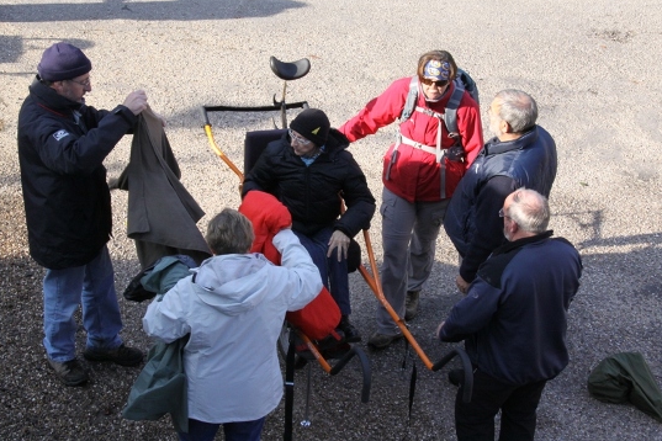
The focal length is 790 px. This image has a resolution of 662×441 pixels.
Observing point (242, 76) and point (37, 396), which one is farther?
point (242, 76)

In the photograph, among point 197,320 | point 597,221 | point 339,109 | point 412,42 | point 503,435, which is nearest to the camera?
point 197,320

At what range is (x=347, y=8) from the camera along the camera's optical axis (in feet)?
34.5

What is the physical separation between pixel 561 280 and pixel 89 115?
254 centimetres

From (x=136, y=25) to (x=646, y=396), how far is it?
728cm

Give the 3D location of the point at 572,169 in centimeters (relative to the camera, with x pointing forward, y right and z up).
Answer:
(730, 225, 48)

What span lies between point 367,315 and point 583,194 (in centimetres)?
270

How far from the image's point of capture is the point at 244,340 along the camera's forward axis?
319 centimetres

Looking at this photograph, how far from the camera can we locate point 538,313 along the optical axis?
3.44m

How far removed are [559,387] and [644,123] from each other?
14.3 ft

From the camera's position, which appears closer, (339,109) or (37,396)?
(37,396)

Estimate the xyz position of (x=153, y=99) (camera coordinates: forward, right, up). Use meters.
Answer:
(7.84, -1.75, 1.20)

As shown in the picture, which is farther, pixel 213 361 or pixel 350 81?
pixel 350 81

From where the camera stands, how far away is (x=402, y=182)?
15.7 ft

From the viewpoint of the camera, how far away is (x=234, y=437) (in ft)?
11.4

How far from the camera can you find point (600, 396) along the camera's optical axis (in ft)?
15.3

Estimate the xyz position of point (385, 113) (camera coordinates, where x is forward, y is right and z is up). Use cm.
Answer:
(482, 33, 65)

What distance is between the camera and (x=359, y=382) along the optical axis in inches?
185

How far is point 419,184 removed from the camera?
4.74 metres

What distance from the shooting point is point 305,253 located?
354 centimetres

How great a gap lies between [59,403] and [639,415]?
328 cm

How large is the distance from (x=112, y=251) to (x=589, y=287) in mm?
3463

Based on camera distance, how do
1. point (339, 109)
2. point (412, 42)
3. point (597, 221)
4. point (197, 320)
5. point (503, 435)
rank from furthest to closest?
point (412, 42) → point (339, 109) → point (597, 221) → point (503, 435) → point (197, 320)
